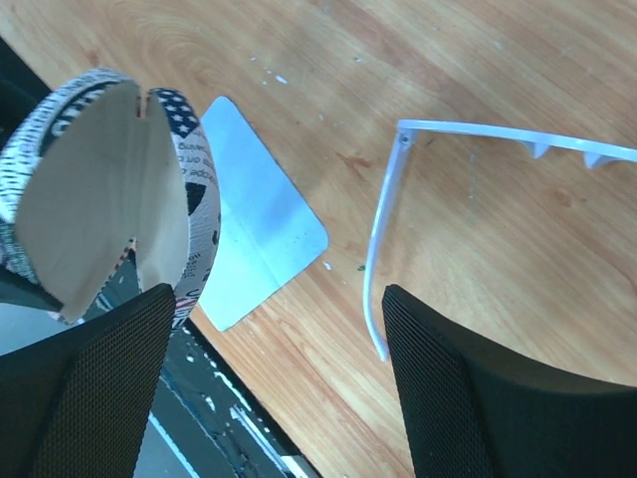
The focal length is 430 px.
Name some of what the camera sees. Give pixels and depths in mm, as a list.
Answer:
- sunglasses (379, 239): 266 mm

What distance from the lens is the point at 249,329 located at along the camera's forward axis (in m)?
0.336

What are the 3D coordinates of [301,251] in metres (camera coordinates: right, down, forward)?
(-0.012, 0.009, 0.296)

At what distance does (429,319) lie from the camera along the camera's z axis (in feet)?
0.360

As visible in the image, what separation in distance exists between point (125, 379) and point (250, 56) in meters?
0.239

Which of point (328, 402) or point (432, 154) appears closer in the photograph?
point (432, 154)

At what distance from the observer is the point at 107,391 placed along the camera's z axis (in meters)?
0.094

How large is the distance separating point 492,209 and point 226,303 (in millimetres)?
211

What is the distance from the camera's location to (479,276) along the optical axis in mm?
243

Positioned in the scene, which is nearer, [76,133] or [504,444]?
[504,444]

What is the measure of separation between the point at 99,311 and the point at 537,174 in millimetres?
404

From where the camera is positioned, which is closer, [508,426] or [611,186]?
[508,426]

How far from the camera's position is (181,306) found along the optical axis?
0.557 feet

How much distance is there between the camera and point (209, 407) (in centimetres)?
38.2

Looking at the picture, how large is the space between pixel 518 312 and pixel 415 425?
15.1cm

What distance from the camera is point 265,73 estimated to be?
0.280m

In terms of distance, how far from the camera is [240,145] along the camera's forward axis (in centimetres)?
30.2

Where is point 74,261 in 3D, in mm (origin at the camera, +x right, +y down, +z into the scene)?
(-83, 8, 141)
